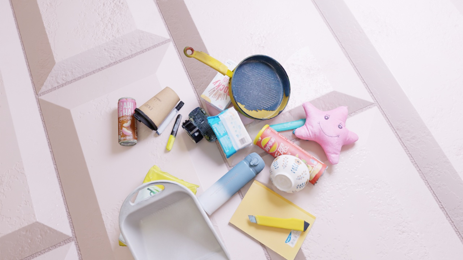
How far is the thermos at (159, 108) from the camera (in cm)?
103.5
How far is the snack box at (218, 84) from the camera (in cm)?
102.6
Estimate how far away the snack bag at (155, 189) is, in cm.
94.9
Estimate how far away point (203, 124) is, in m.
1.016
